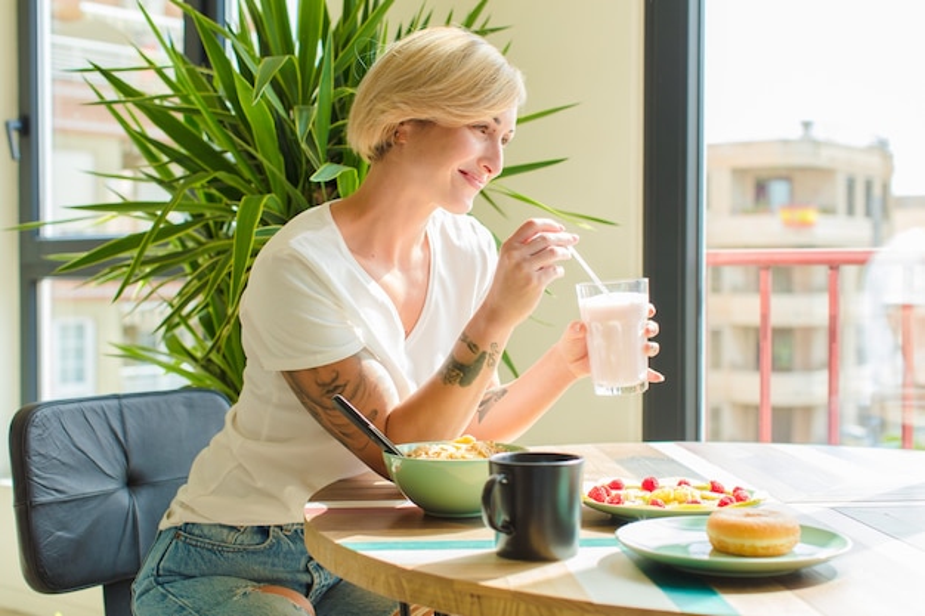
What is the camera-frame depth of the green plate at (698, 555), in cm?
101.0
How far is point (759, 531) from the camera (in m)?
0.98
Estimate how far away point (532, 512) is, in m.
1.01
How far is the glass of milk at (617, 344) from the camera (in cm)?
149.6
